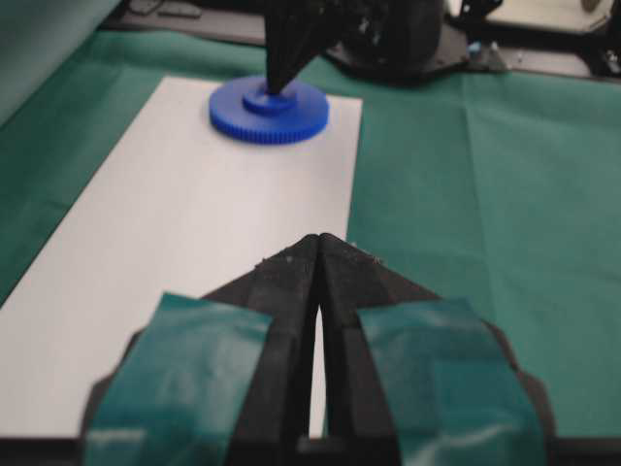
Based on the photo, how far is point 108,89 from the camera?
580mm

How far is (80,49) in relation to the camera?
644mm

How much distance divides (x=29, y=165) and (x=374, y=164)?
0.268 metres

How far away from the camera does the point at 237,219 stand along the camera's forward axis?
1.401ft

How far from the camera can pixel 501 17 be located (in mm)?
757

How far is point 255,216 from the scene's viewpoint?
1.416ft

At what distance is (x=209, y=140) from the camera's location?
51.4cm

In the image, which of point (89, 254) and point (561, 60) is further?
point (561, 60)

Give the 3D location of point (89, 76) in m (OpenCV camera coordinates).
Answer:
(-0.205, -0.149, 0.601)

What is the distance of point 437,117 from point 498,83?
100 mm

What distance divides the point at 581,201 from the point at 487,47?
28.3 centimetres

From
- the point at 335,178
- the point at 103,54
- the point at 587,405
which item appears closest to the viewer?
the point at 587,405

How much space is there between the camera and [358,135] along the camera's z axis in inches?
21.01

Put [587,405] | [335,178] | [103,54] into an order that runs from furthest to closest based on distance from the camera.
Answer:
1. [103,54]
2. [335,178]
3. [587,405]

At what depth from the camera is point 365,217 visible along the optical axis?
1.445 ft

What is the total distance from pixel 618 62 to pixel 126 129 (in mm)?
541

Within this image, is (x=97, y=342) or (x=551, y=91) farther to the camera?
(x=551, y=91)

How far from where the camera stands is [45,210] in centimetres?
42.6

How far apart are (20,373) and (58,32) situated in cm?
40.7

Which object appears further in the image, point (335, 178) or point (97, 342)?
point (335, 178)

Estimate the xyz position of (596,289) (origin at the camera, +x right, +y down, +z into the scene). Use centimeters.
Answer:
(19.1, 3.9, 39.6)

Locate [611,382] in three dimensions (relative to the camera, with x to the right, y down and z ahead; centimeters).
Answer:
(17.0, 8.4, 33.5)

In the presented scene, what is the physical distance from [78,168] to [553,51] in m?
0.543
